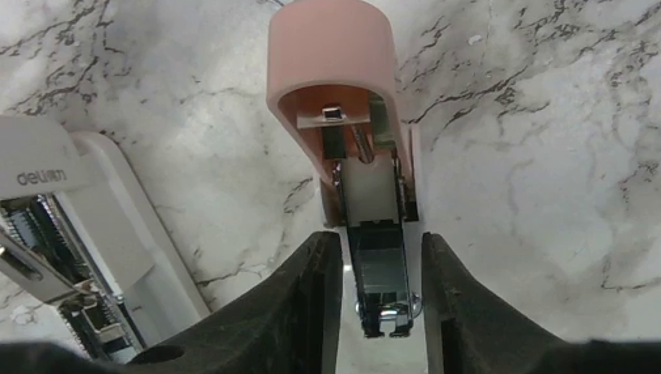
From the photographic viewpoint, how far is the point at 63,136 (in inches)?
6.03

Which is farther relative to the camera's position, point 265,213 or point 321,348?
point 265,213

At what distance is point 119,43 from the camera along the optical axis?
16.5 cm

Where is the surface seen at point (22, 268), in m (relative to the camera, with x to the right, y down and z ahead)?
(-0.072, 0.019, 0.144)

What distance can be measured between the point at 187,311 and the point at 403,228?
0.238 ft

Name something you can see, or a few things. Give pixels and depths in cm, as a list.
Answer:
- stapler (334, 54): 8.8 cm

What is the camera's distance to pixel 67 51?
168 mm

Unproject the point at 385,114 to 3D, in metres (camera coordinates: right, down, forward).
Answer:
(0.010, -0.013, 0.105)

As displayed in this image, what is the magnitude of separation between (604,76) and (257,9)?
0.096 m

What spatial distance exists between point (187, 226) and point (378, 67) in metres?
0.107

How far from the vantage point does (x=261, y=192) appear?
0.565 feet

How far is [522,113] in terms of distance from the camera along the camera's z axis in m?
0.153

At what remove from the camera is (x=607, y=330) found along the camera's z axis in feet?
0.554

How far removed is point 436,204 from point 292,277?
0.068m

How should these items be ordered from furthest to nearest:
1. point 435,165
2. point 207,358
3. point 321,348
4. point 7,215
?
1. point 435,165
2. point 7,215
3. point 321,348
4. point 207,358

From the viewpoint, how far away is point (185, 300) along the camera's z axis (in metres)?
0.177

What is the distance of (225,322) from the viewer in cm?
9.1

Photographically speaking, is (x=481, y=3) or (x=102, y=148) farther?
(x=102, y=148)
